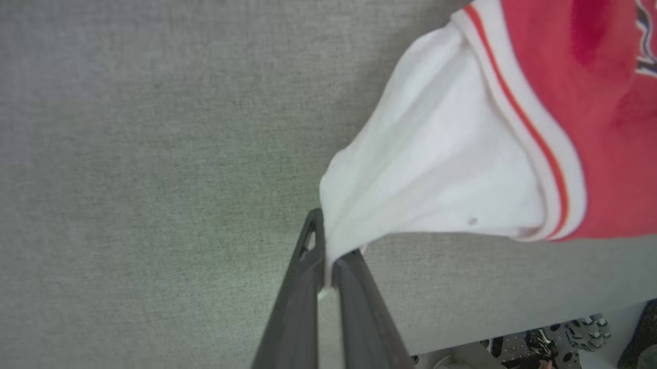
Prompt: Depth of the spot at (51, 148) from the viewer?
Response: About 5.0 inches

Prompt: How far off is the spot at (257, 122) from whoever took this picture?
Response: About 5.2 inches

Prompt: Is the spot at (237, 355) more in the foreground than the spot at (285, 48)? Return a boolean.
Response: False

